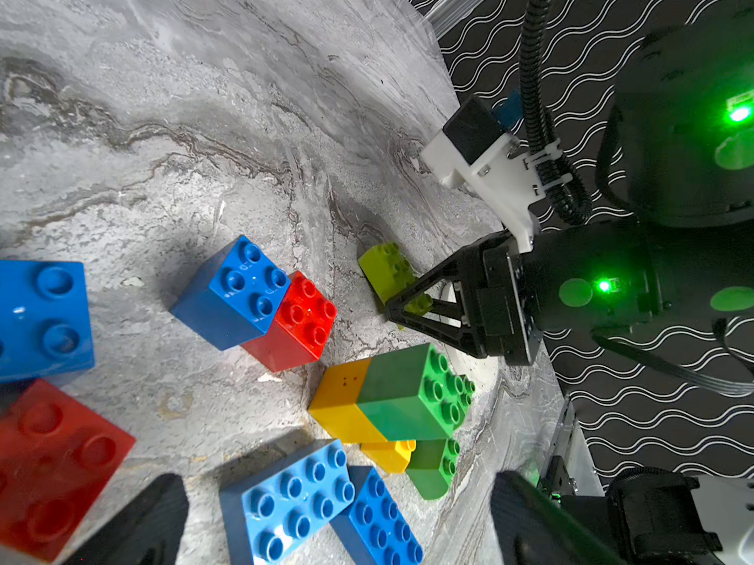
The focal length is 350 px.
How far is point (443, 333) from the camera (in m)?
0.24
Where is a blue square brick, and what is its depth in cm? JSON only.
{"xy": [11, 309], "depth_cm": 9.4}
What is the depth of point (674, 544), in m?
0.32
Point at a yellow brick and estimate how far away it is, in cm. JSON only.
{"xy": [334, 409], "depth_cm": 19.5}
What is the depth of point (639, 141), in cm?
15.0
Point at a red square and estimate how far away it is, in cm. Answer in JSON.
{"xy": [21, 488], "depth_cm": 8.6}
